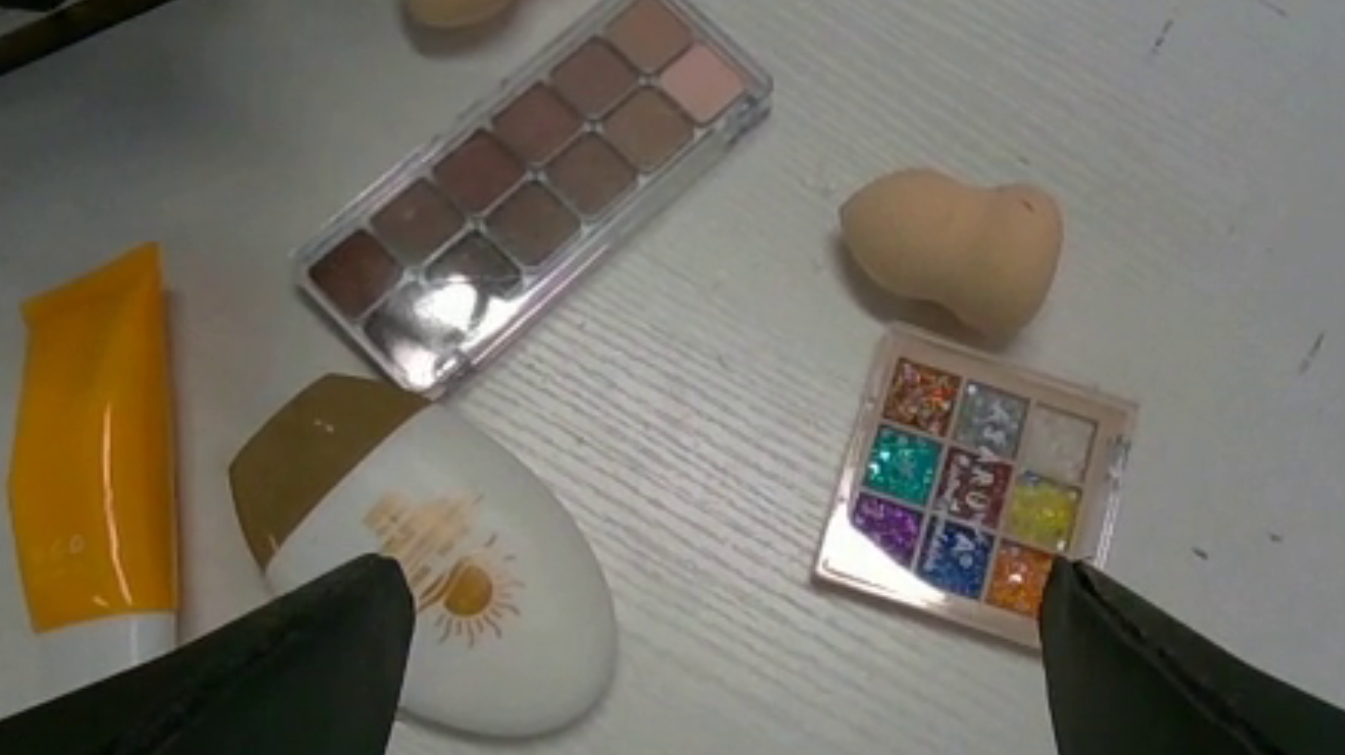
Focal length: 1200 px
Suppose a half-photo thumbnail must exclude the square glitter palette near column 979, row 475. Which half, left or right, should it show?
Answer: left
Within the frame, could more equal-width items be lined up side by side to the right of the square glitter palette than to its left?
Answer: no
